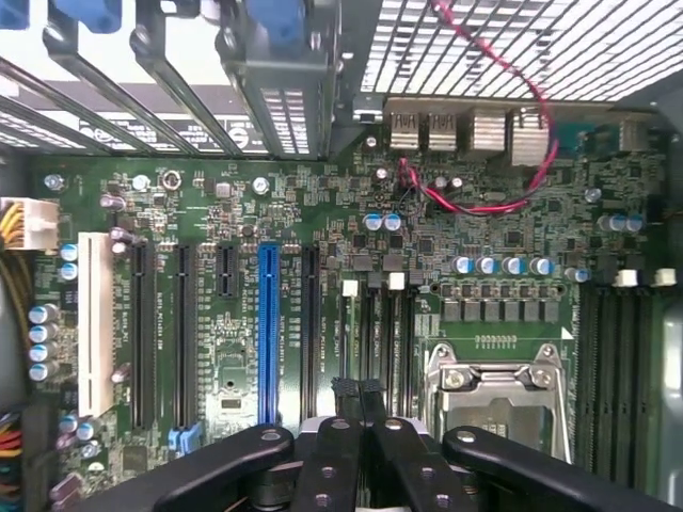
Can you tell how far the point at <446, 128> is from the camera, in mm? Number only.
197
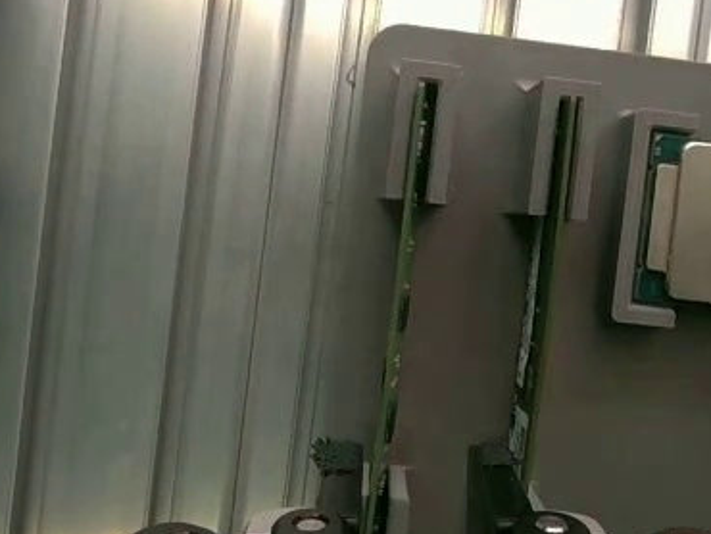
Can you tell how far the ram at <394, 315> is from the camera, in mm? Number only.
195
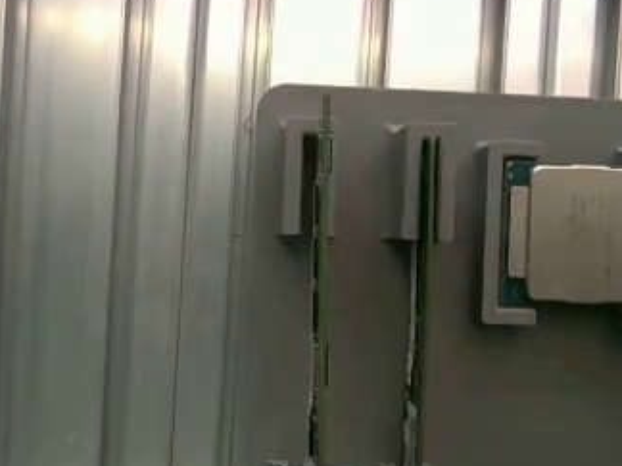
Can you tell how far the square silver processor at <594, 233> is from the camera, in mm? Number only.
240
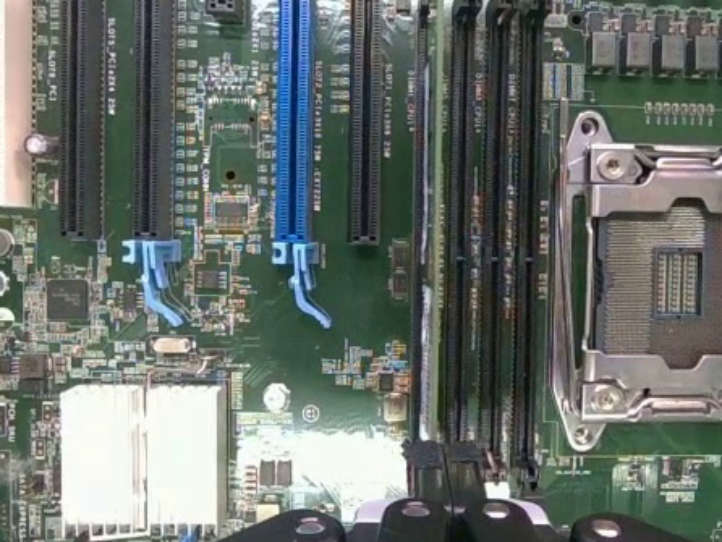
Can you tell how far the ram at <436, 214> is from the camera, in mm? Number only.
188
